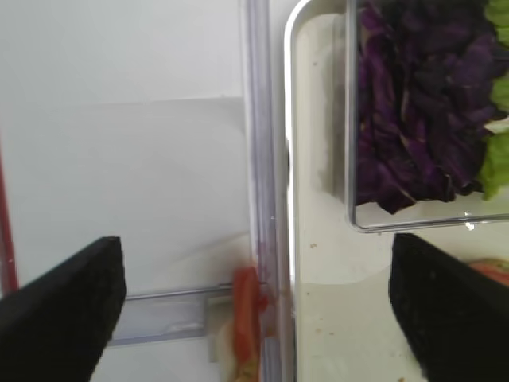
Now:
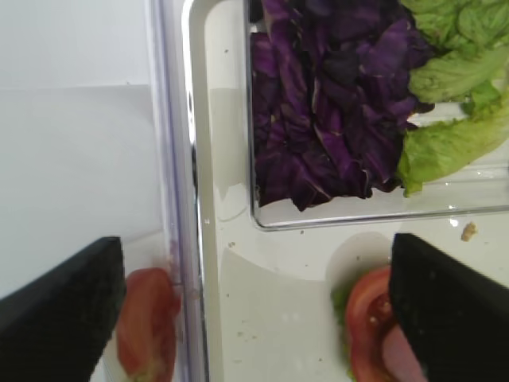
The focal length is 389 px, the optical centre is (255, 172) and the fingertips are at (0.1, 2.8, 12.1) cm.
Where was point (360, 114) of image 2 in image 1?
[445, 122]
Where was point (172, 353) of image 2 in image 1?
[260, 348]
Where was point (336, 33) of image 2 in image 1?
[424, 47]
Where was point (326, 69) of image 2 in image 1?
[418, 81]
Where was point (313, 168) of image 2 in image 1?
[399, 173]
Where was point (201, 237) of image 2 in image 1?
[293, 237]
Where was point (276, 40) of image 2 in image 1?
[369, 54]
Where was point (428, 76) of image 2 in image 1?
[508, 85]
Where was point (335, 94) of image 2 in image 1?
[422, 103]
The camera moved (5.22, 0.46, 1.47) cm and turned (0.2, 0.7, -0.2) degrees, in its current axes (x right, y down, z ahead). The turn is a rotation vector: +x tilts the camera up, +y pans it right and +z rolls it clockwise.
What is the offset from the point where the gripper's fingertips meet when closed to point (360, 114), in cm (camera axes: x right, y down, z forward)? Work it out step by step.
Same point in image 1: (445, 122)
Lens distortion: small
Corrected for the turn = (445, 122) rotated by (-0.2, -0.7, 0.2) degrees = (439, 124)
Shift in x = 439 - 360 = 79 px
Pixels from centre = 439 - 255 = 184 px
Depth = (focal length * move right - pixels from centre * move ahead) / shift = (389 * 5.22 - 184 * 1.47) / 79 = (2030.58 - 270.48) / 79 = 1760.1 / 79 = 22.3 cm
Right of the camera = (x - centre x) * depth / focal length = (360 - 255) * 22.3 / 389 = 6.0 cm
Down from the camera = (y - centre y) * depth / focal length = (114 - 172) * 22.3 / 389 = -3.3 cm
From the fingertips = (right, down, depth) - fingertips = (6.0, -3.3, 22.3) - (0.1, 2.8, 12.1) = (5.9, -6.1, 10.2) cm
If I closed now, would that point be between the fingertips? no
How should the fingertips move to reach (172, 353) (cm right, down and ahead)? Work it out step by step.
Same point in image 1: (260, 348)
Lens distortion: small
Corrected for the turn = (260, 348) rotated by (-0.2, -0.7, 0.2) degrees = (255, 350)
Shift in x = 255 - 172 = 83 px
Pixels from centre = 255 - 255 = 0 px
Depth = (focal length * move right - pixels from centre * move ahead) / shift = (389 * 5.22 - 0 * 1.47) / 83 = (2030.58 - 0) / 83 = 2030.58 / 83 = 24.5 cm
Right of the camera = (x - centre x) * depth / focal length = (172 - 255) * 24.5 / 389 = -5.2 cm
Down from the camera = (y - centre y) * depth / focal length = (353 - 172) * 24.5 / 389 = 11.4 cm
From the fingertips = (right, down, depth) - fingertips = (-5.2, 11.4, 24.5) - (0.1, 2.8, 12.1) = (-5.3, 8.6, 12.4) cm
If I closed now, would that point be between the fingertips? no
